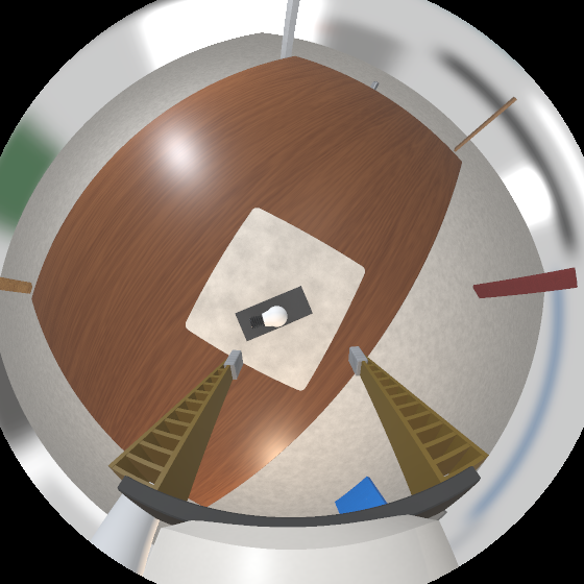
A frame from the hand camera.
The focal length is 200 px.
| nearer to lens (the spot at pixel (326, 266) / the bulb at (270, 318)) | bulb at (270, 318) |
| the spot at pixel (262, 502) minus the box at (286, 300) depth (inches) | 24.3 |
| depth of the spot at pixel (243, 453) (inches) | 16.2 |
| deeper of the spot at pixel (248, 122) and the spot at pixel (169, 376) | spot at pixel (248, 122) |
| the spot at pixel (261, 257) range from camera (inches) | 18.2 |
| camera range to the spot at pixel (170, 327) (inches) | 16.7 |
